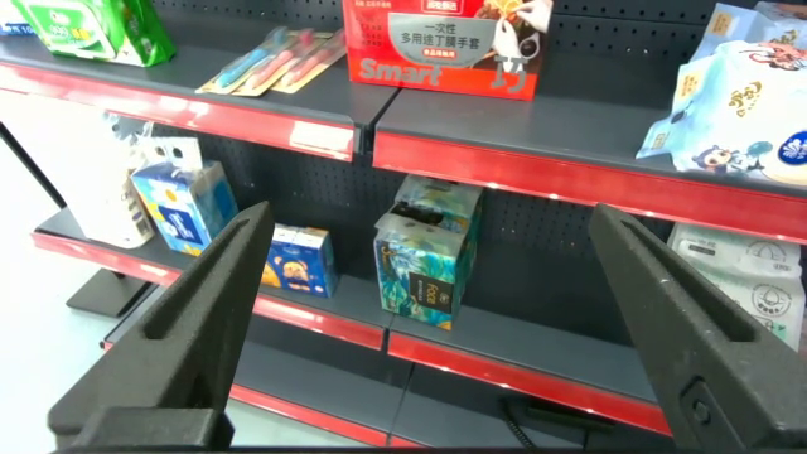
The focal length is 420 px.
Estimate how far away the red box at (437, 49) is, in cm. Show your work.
Physical span ≈ 22.9 cm
Edges: (348, 49), (545, 49)
Span in the image = 545 − 348 = 197 px
Depth = focal length × physical span / span in the image = 420 × 22.9 / 197 = 48.8 cm
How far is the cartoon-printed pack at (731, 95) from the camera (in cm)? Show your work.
Physical span ≈ 10.9 cm
Edges: (721, 173), (738, 42)
Span in the image = √((738 − 721)² + (173 − 42)²) = 132 px
Depth = focal length × physical span / span in the image = 420 × 10.9 / 132 = 34.7 cm
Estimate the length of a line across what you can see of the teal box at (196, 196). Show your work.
Physical span ≈ 15.0 cm
Edges: (154, 219), (226, 180)
Span in the image = √((226 − 154)² + (219 − 180)²) = 82 px
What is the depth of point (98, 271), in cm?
128.6
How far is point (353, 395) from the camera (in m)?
0.95
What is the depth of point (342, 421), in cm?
91.4
